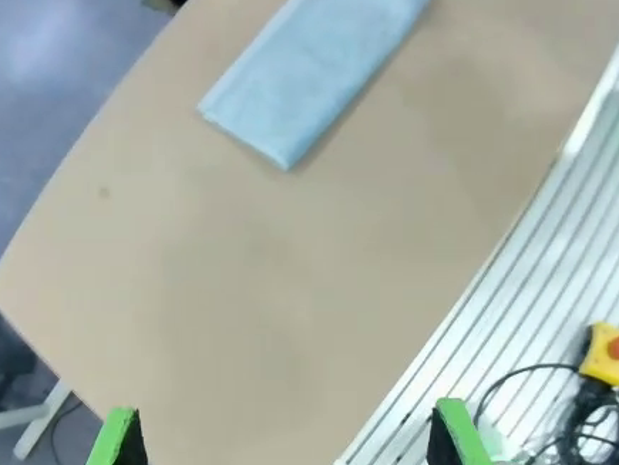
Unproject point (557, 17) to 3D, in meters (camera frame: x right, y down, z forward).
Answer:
(0.375, -0.331, 0.679)

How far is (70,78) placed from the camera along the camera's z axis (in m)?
1.84

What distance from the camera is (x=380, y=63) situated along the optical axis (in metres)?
0.70

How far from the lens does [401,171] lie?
0.67 meters

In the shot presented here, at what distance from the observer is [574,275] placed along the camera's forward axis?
74.5 cm

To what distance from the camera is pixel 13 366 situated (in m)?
1.56

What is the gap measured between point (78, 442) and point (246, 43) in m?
1.50

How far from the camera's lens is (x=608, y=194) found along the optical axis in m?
0.76

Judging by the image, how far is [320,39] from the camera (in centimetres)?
72.2

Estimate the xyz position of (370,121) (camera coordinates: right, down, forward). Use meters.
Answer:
(0.083, -0.151, 0.690)

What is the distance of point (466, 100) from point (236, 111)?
0.32 m

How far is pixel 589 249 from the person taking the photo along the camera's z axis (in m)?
0.75

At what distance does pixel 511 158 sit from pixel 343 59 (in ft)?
0.89

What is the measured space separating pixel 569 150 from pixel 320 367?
21.29 inches

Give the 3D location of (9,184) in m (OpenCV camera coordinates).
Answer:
(-1.180, -0.212, 1.803)

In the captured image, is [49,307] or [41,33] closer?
[49,307]

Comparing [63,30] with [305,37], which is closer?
[305,37]

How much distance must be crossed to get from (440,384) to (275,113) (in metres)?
0.47

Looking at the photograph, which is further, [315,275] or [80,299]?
[80,299]

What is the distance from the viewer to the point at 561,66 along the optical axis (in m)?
0.67

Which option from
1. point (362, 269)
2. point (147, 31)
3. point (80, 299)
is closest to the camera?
point (362, 269)

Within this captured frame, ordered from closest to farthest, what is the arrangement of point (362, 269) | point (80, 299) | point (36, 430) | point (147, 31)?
point (362, 269)
point (80, 299)
point (36, 430)
point (147, 31)

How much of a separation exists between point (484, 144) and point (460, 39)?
0.542 feet
